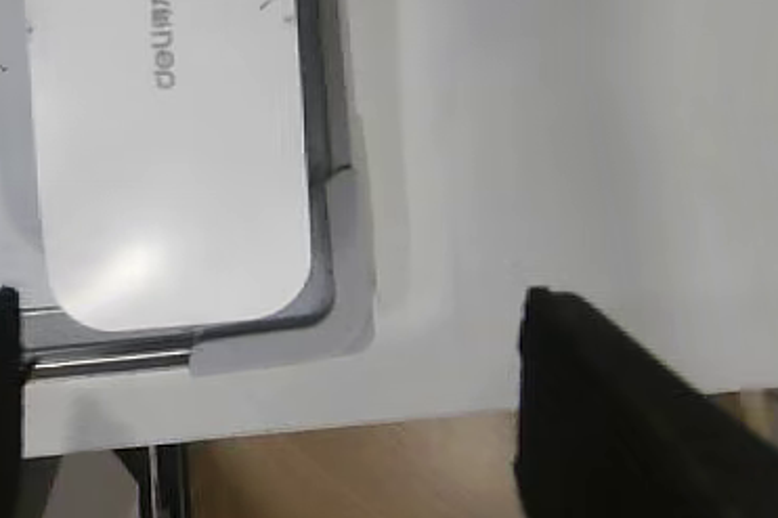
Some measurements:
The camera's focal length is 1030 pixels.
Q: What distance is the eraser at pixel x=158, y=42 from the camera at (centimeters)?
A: roughly 23.3 cm
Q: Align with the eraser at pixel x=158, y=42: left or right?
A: left
